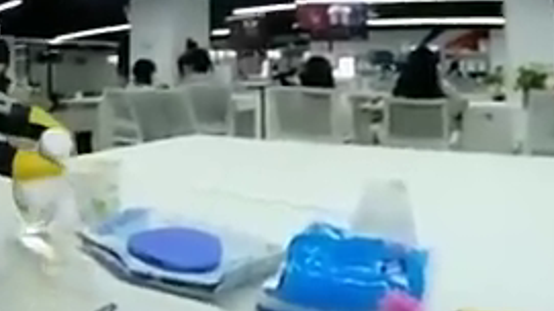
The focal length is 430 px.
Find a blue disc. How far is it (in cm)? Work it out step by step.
Position in the image: (178, 250)
Edges: (129, 249), (221, 249)
Size in pixels = 221 - 129 = 92 px
Real size ~ 9.7 cm
Distance = focal length * real size / size in pixels = 430 * 9.7 / 92 = 45.3 cm
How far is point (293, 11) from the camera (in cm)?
518.0
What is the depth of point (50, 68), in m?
5.204
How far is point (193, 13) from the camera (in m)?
5.263
